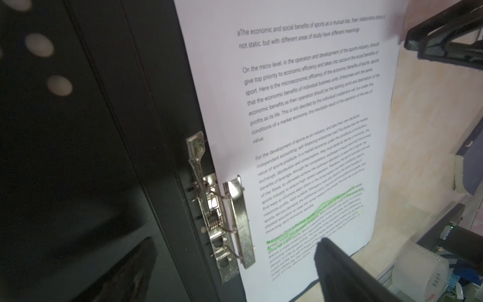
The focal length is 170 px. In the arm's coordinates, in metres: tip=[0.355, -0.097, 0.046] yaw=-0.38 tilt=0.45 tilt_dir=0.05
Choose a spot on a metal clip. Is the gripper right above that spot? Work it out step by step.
Metal clip: at (227, 222)
Spot straight below the gripper: (215, 214)
Offset right in the picture ≈ 0.007 m
Offset up in the picture ≈ -0.005 m
Picture right, in the arm's axes = (cos(yaw), sin(yaw)) = (cos(-0.38), sin(-0.38)) = (0.929, -0.371)
Picture up, in the arm's axes = (-sin(yaw), cos(yaw)) = (0.371, 0.929)
Move = offset right × picture right + offset up × picture up = 0.007 × (0.929, -0.371) + (-0.005) × (0.371, 0.929) = (0.005, -0.007) m
Goal = tip + move = (0.355, -0.097) + (0.005, -0.007) = (0.360, -0.104) m
Distance to move = √(0.005² + (-0.007)²) = 0.009 m
Lined up (within 0.02 m)? 0.009 < 0.02, so yes
